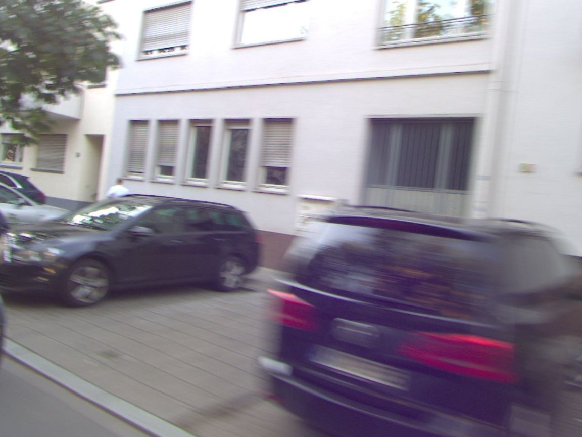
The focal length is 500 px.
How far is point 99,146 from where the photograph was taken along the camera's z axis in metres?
17.6

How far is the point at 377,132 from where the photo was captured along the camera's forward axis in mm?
11002

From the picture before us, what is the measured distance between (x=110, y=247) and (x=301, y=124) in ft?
19.3

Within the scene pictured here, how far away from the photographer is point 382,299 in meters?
3.19

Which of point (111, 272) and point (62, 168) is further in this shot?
point (62, 168)

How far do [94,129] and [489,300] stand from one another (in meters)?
16.3

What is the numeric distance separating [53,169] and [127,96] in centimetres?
473

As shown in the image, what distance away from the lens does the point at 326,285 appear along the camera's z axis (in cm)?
318

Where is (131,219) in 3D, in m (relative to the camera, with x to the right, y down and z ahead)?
(-2.73, 0.01, 8.81)

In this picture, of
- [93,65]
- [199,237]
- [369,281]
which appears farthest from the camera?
[93,65]

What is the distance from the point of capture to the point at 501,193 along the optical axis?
852cm

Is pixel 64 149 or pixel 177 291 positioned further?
pixel 64 149

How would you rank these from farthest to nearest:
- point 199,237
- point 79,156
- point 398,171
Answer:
point 79,156 > point 398,171 > point 199,237

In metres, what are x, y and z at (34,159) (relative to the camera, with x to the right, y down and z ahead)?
(-9.37, -2.09, 19.17)

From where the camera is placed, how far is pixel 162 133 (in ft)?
48.7

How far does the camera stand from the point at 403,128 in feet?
39.5

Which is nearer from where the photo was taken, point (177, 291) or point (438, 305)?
point (438, 305)

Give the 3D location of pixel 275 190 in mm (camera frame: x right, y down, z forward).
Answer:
(-369, -650, 12090)

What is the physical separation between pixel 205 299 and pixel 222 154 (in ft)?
19.1

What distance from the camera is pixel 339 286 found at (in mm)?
3238

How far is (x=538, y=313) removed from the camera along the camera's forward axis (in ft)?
9.88

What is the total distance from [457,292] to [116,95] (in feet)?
49.7

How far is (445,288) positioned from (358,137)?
7904 millimetres
